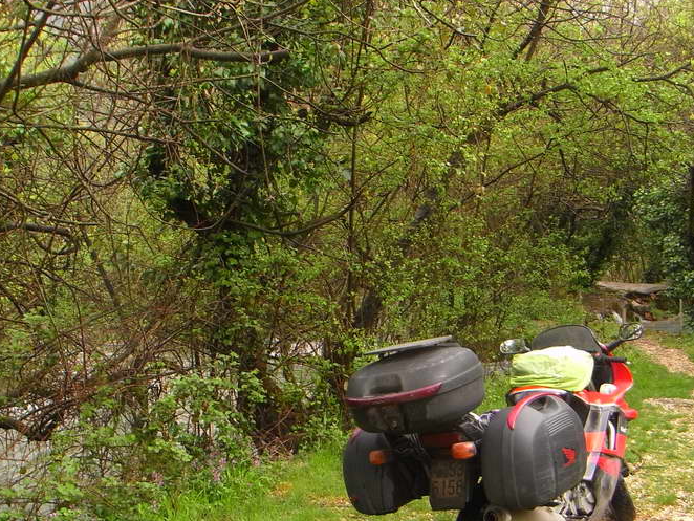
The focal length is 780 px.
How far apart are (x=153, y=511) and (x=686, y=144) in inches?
417

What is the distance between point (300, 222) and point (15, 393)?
3273 mm

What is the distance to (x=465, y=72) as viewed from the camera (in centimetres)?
807

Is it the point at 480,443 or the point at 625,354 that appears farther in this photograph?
the point at 625,354

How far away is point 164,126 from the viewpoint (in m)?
6.48

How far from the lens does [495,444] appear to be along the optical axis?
139 inches

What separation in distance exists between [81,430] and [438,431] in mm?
3270

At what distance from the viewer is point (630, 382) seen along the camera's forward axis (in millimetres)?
5291

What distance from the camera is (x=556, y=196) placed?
14.0m

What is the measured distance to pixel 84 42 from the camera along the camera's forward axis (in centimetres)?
538

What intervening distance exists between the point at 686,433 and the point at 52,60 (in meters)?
6.62

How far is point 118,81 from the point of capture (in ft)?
18.2

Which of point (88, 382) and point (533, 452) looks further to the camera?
point (88, 382)

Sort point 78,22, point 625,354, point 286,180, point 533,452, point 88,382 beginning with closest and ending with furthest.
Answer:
1. point 533,452
2. point 78,22
3. point 88,382
4. point 286,180
5. point 625,354

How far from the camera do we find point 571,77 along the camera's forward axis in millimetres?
10274

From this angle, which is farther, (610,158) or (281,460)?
(610,158)

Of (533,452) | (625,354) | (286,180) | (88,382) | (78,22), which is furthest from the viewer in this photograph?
(625,354)

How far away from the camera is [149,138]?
5841 millimetres

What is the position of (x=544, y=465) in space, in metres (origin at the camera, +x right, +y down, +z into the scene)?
(0.91, 0.95, 3.51)

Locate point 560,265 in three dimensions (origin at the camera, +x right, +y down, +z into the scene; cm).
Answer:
(343, 8, 1232)

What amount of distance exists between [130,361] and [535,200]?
27.8 ft

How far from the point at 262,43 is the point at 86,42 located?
2.15 meters

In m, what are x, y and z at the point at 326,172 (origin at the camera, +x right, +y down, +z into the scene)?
(-0.20, -0.89, 8.06)
